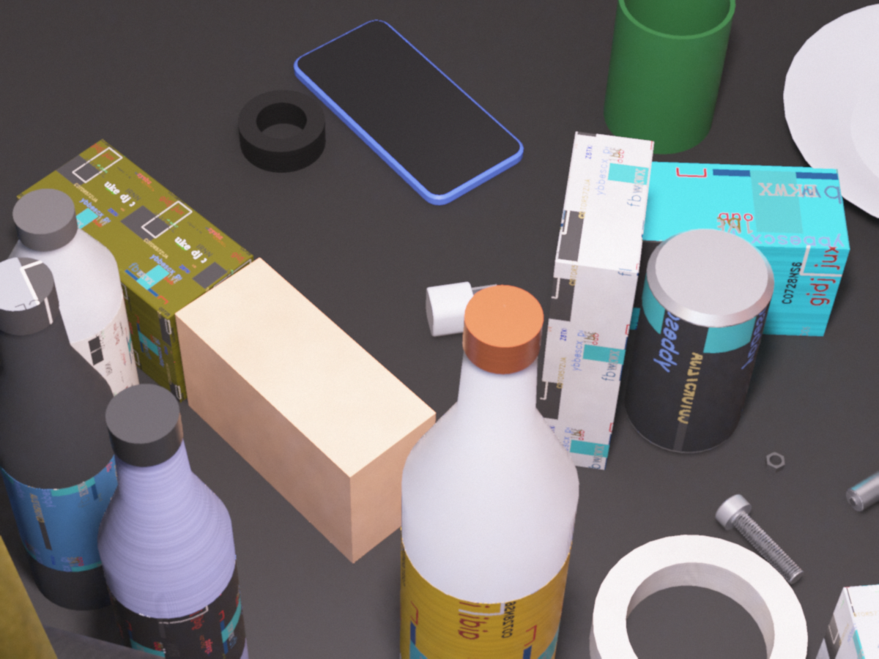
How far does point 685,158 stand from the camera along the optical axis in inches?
45.40

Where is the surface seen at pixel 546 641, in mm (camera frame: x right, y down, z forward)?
(49, 144, 835)

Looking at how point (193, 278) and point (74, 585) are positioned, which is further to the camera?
point (193, 278)

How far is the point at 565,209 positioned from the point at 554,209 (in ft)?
0.759

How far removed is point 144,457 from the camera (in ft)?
2.418

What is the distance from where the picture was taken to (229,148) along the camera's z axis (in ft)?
3.773

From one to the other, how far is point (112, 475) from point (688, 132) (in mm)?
461

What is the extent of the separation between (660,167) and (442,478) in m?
0.355

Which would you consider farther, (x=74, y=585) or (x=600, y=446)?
(x=600, y=446)

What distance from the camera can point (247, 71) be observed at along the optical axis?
3.916 feet

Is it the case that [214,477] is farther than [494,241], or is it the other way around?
[494,241]

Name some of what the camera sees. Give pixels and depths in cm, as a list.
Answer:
- block (302,405): 92.5 cm
- phone (409,112): 116.2 cm

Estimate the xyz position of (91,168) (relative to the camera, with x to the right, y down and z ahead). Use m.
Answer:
(-0.199, -0.092, 1.031)

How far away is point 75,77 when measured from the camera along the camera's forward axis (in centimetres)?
118.6

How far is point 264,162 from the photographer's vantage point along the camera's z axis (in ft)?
3.717

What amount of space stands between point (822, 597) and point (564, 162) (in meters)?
0.337

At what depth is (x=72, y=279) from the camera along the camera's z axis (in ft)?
2.968

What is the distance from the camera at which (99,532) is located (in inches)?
31.71
